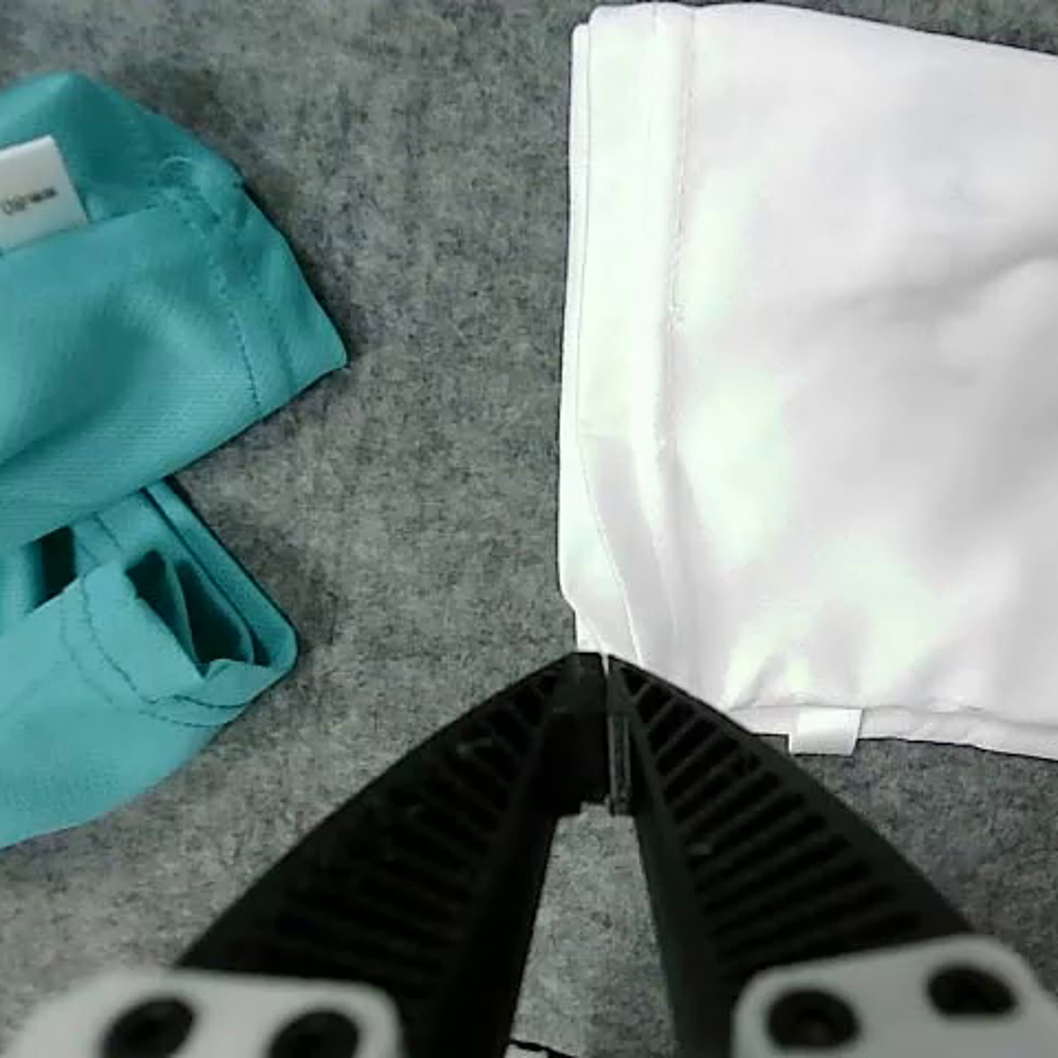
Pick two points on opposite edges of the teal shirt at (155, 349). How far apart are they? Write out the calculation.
Actual size ≈ 13.2 cm
Edges: (155, 113), (155, 783)
Apparent size = 783 − 113 = 670 px
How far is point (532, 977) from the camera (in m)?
0.236
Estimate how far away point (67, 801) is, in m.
0.204
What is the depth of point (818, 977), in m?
0.075
